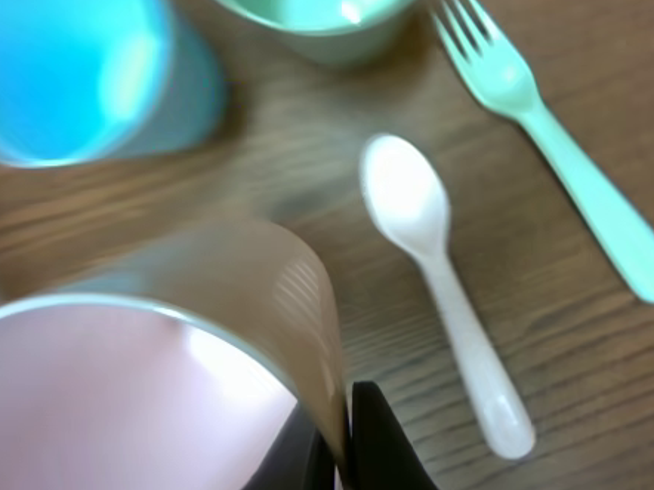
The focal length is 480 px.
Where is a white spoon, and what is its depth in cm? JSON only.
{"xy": [403, 188], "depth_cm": 20.7}
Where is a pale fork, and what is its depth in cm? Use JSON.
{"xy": [491, 65], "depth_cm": 20.3}
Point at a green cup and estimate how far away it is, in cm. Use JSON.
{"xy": [333, 11], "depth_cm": 21.4}
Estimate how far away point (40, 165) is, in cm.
14.7
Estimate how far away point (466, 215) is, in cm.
21.9
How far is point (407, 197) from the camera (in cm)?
20.8
